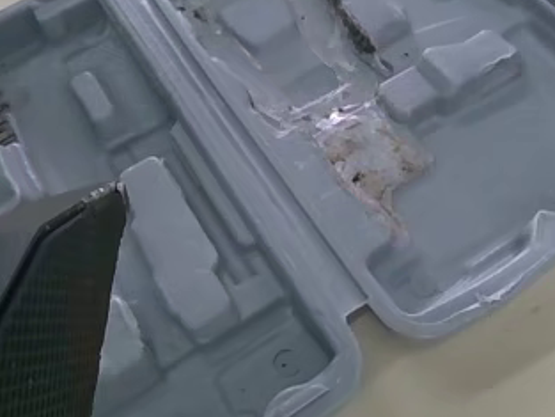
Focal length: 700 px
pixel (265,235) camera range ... 213 mm
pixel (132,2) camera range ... 269 mm
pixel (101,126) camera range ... 250 mm
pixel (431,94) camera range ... 238 mm
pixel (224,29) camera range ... 273 mm
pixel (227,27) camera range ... 273 mm
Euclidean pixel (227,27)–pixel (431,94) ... 87 mm
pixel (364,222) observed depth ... 214 mm
